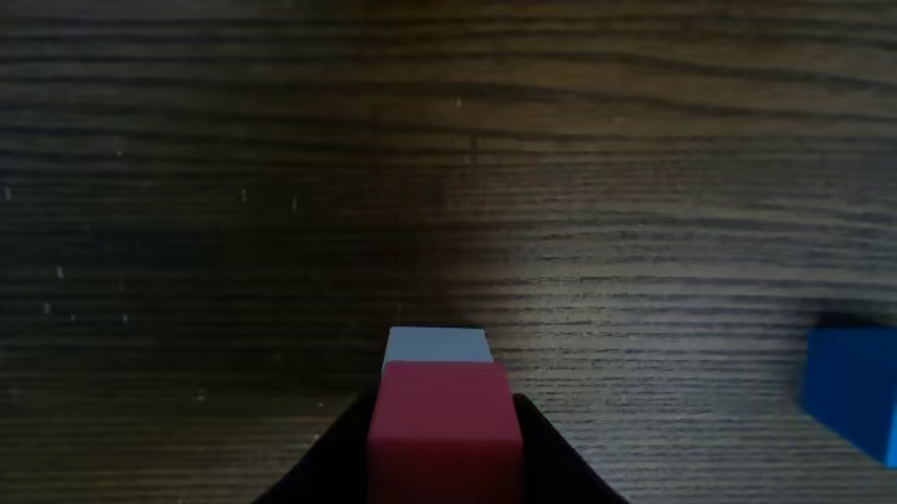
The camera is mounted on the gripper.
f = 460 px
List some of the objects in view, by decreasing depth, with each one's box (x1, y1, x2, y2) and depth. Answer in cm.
blue block: [802, 328, 897, 468]; 11.8 cm
light blue block: [383, 326, 493, 367]; 11.4 cm

